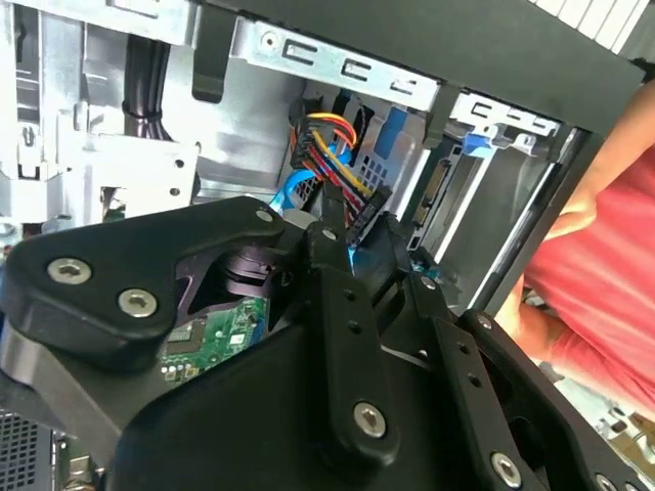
Comparing point (215, 170) with point (393, 90), the object at greater depth is point (215, 170).
Weighing point (91, 241) against point (278, 281) for camera distance, the nearer is point (91, 241).
From where the picture was taken, point (343, 31) is about 13 cm away.
The depth of point (67, 88) is 11 cm.
The camera is separated from point (615, 143) by 53 cm.
